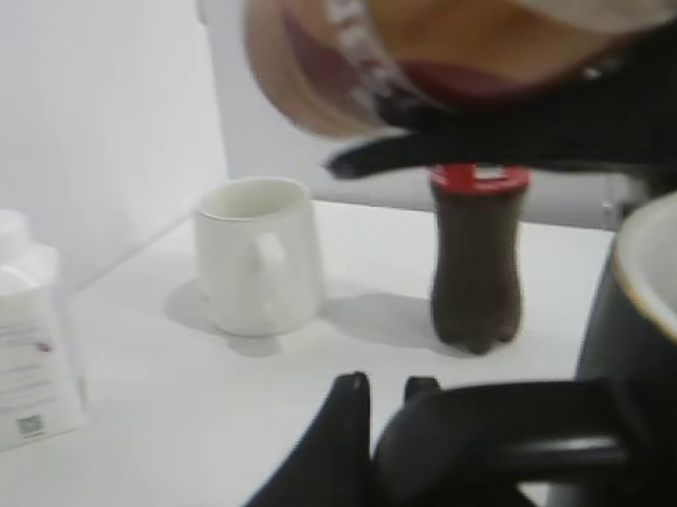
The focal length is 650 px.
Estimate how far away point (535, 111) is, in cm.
14.7
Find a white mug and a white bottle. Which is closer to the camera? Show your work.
White mug: at (257, 258), depth ≈ 42.8 cm
White bottle: at (1, 337), depth ≈ 33.6 cm
Comparison: 33.6 < 42.8
Closer: white bottle
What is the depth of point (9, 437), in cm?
35.8
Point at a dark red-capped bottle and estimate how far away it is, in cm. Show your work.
Position in the image: (477, 264)
Endpoints: (436, 258), (517, 262)
Size in pixels = √((517 - 436)² + (262 - 258)²) = 81 px
Real size ≈ 5.3 cm
Distance from the camera = focal length · real size / size in pixels = 650 · 5.3 / 81 = 42.5 cm
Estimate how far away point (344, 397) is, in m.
0.105
